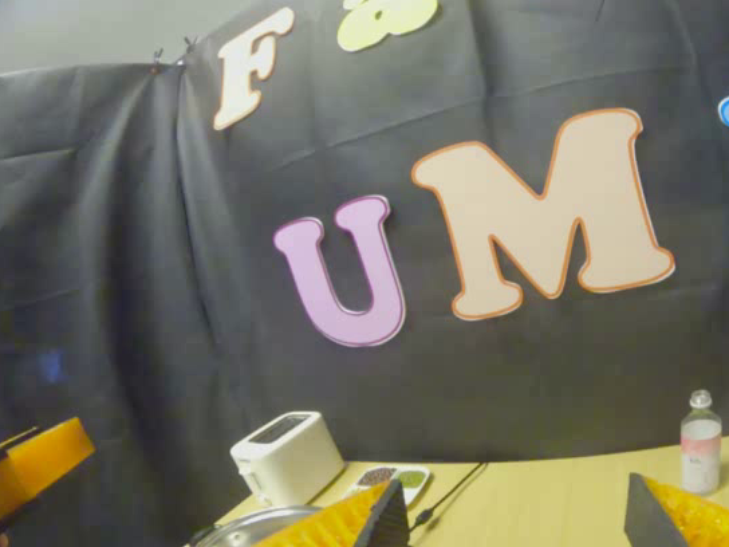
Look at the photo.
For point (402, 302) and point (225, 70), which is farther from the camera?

Point (225, 70)

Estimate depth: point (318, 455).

0.854 metres

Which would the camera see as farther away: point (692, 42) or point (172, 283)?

Point (172, 283)

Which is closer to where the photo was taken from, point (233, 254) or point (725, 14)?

Point (725, 14)

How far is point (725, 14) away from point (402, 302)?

0.835 metres

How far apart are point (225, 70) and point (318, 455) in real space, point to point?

1.059 metres

